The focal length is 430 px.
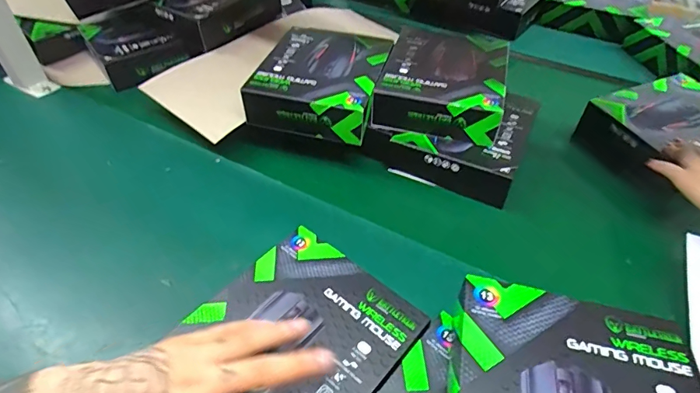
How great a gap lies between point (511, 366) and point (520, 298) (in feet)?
0.182

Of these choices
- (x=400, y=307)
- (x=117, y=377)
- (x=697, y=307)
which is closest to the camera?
(x=117, y=377)

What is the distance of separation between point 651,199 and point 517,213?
0.503ft

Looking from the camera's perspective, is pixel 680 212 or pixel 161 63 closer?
pixel 680 212

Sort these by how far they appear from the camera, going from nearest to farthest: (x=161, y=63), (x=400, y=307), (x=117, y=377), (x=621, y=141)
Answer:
(x=117, y=377) → (x=400, y=307) → (x=621, y=141) → (x=161, y=63)

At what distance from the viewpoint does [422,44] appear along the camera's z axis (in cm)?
60.9

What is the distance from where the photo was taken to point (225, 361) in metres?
0.295

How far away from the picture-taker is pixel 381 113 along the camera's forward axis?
55.1 cm

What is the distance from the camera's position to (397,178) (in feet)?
1.915

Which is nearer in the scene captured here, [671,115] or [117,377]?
[117,377]

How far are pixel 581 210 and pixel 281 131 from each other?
1.283 ft

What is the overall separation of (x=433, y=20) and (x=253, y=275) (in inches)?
28.28

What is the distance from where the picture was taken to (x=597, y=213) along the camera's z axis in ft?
1.728

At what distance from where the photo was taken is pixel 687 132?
0.558m

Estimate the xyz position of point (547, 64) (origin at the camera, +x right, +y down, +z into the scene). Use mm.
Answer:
(333, -224, 729)

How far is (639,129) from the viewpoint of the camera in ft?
1.873

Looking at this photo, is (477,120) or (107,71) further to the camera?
(107,71)

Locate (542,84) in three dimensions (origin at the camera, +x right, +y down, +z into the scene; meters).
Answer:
(0.319, -0.186, 0.714)

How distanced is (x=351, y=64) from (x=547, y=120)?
336mm

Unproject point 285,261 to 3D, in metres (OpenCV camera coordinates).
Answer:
(-0.060, 0.061, 0.405)

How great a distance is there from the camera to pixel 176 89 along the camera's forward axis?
670 mm

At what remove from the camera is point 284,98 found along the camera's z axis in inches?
20.62

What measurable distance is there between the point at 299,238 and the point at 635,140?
1.515 feet
